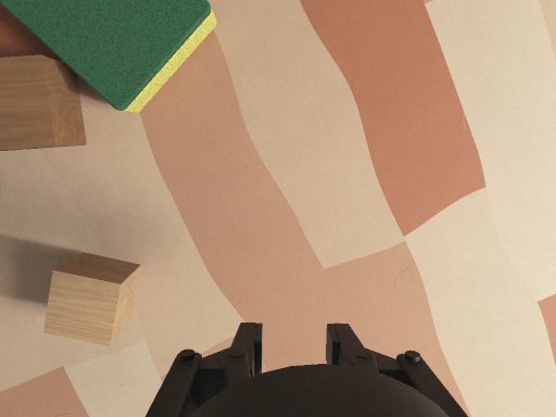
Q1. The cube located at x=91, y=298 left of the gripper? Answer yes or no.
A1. Yes.

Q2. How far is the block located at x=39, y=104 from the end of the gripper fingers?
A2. 16.9 cm.

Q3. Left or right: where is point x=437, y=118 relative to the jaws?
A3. Right.

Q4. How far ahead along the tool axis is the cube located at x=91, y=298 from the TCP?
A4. 6.9 cm.

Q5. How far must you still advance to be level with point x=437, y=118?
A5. 10.6 cm.

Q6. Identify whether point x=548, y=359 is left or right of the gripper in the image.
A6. Right.

